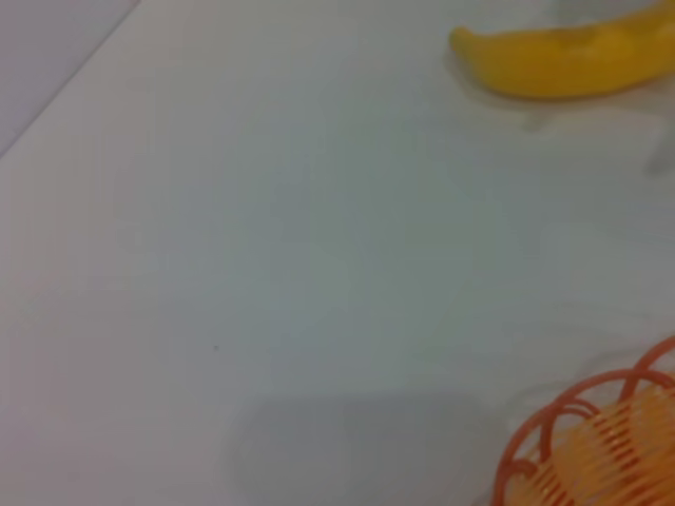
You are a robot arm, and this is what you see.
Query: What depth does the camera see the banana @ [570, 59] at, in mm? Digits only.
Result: 348
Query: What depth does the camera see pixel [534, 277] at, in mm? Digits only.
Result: 295
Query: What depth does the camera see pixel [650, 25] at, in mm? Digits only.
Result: 347
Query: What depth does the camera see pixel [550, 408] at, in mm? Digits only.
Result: 254
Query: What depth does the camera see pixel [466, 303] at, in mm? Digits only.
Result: 292
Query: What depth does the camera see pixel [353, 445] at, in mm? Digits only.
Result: 257
